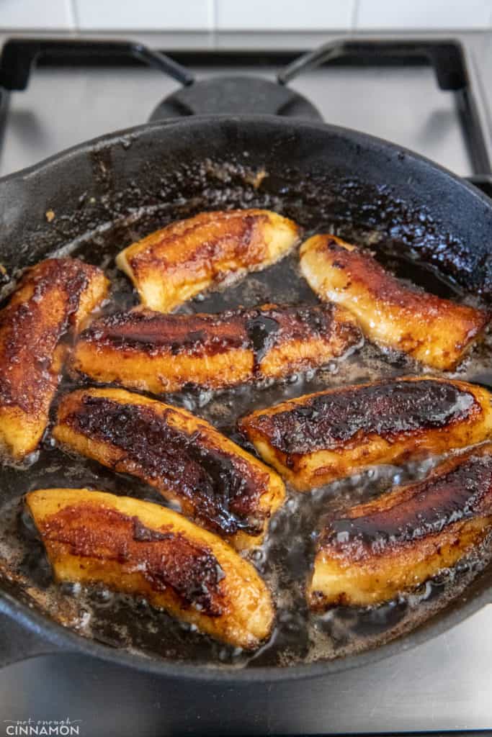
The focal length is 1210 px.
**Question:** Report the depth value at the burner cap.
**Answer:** I'd estimate 670 millimeters.

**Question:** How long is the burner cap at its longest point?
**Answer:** About 85 millimeters, I think.

